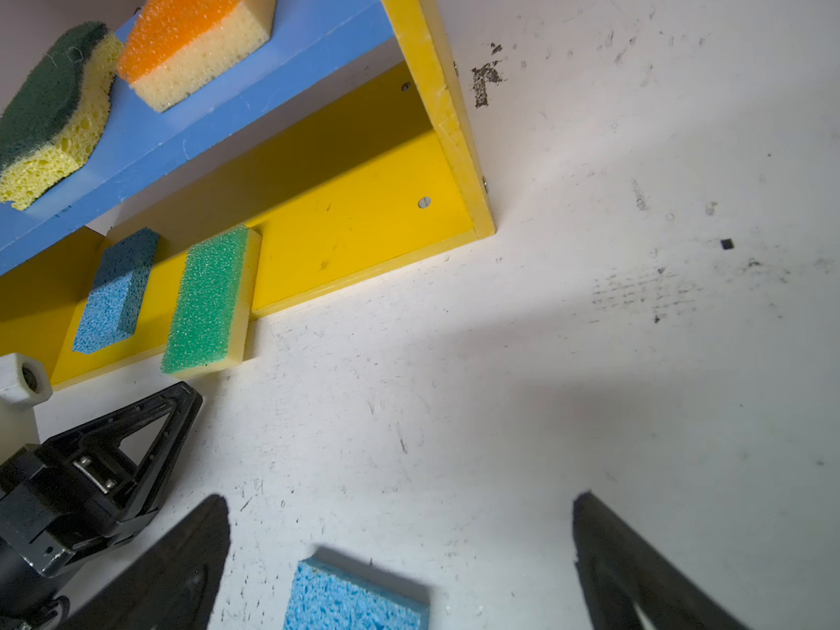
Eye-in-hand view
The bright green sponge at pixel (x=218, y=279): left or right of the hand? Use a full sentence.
To line up with the bright green sponge at pixel (x=218, y=279), the gripper must shift left.
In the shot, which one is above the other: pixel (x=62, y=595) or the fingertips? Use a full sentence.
The fingertips appear above pixel (x=62, y=595) in the shot.
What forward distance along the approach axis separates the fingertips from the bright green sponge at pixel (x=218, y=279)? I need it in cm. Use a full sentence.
Along where the gripper points, the separation between its tips and the bright green sponge at pixel (x=218, y=279) is 21.4 centimetres.
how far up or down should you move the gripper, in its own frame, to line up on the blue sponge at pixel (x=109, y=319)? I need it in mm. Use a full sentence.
The gripper's vertical error to the blue sponge at pixel (x=109, y=319), expressed in its own frame, is 86 millimetres down.
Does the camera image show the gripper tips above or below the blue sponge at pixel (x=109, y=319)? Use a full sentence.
In the camera image, the gripper tips are below the blue sponge at pixel (x=109, y=319).
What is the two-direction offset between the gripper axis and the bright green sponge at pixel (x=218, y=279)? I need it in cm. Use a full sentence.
In the gripper's own frame, pointing the fingers straight at the bright green sponge at pixel (x=218, y=279) calls for a shift of 14.9 centimetres left and 2.8 centimetres down.
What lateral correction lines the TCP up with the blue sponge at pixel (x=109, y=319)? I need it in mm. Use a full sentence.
Compared with the fingertips, the blue sponge at pixel (x=109, y=319) sits off to the side by 291 millimetres left.
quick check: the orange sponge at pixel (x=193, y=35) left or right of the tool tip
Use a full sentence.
Compared with the jaws, the orange sponge at pixel (x=193, y=35) is off to the left.
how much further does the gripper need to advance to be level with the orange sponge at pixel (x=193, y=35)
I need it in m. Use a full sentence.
The forward distance from the fingertips along the gripper's axis to the orange sponge at pixel (x=193, y=35) is 0.113 metres.
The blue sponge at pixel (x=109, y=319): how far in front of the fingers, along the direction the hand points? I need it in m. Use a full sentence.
In the pointing direction, the distance still to close between the jaws and the blue sponge at pixel (x=109, y=319) is 0.257 metres.
